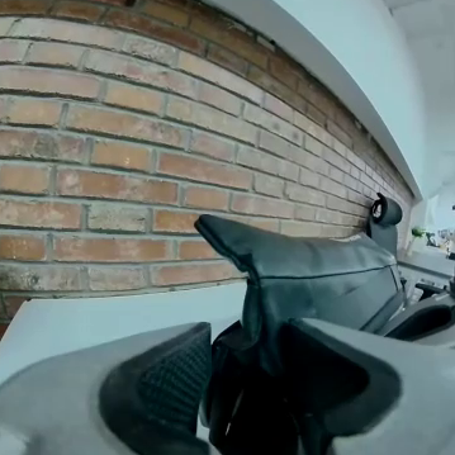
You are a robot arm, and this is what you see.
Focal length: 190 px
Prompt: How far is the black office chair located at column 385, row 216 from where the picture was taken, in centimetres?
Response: Depth: 85.7 cm.

